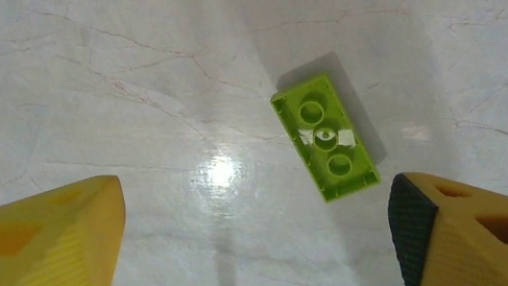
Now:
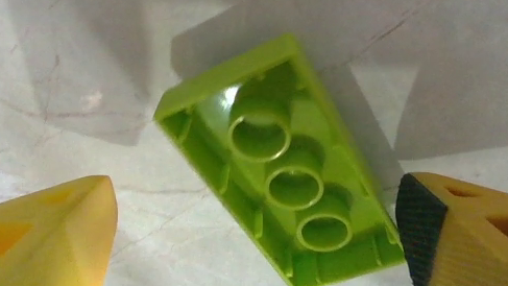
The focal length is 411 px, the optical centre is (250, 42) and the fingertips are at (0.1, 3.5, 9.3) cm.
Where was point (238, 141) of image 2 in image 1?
[302, 115]
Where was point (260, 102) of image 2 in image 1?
[312, 99]
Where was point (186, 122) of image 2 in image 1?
[282, 105]
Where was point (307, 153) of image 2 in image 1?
[331, 123]
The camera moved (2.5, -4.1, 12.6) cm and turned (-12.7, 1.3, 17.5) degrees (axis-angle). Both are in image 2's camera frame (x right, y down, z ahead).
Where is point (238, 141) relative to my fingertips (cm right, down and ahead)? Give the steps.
In image 1: (302, 115)
Lens distortion: small
With the camera's turn undone = (302, 115) rotated by (12.7, -1.3, -17.5) degrees = (298, 7)
Disparity in y = 7 - 141 = -134 px
Pixels from centre = 7 - 42 = -35 px
Depth = (focal length * move down - pixels from centre * move ahead) / disparity = (411 * (-4.1) - (-35) * 12.6) / (-134) = (-1685.1 - (-441)) / (-134) = -1244.1 / (-134) = 9.3 cm
Right of the camera = (x - centre x) * depth / focal length = (238 - 250) * 9.3 / 411 = -0.3 cm
Down from the camera = (y - centre y) * depth / focal length = (141 - 42) * 9.3 / 411 = 2.2 cm
Offset = (right, down, depth) - fingertips = (-0.3, 2.2, 9.3) - (0.1, 3.5, 9.3) = (-0.4, -1.3, 0.0) cm
Would closing now pinch that exact spot? maybe
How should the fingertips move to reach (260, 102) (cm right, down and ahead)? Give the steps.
In image 1: (312, 99)
Lens distortion: small
With the camera's turn undone = (312, 99) rotated by (12.7, -1.3, -17.5) degrees = (303, -11)
Disparity in y = -11 - 102 = -113 px
Pixels from centre = -11 - 42 = -53 px
Depth = (focal length * move down - pixels from centre * move ahead) / disparity = (411 * (-4.1) - (-53) * 12.6) / (-113) = (-1685.1 - (-667.8)) / (-113) = -1017.3 / (-113) = 9.0 cm
Right of the camera = (x - centre x) * depth / focal length = (260 - 250) * 9.0 / 411 = 0.2 cm
Down from the camera = (y - centre y) * depth / focal length = (102 - 42) * 9.0 / 411 = 1.3 cm
Offset = (right, down, depth) - fingertips = (0.2, 1.3, 9.0) - (0.1, 3.5, 9.3) = (0.1, -2.2, -0.3) cm
Would closing now pinch that exact spot? no
